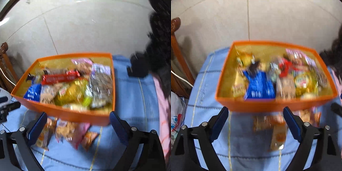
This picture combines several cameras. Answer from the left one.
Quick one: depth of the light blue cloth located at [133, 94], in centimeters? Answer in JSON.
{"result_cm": 26.6}
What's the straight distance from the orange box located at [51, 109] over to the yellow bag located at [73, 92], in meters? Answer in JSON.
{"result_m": 0.064}
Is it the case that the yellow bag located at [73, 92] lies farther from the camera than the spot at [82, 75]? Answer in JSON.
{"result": false}
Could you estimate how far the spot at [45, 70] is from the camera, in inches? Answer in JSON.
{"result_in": 8.9}
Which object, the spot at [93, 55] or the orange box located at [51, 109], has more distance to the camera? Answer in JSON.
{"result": "spot at [93, 55]"}
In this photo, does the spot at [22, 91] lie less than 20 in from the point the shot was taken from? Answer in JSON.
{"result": true}
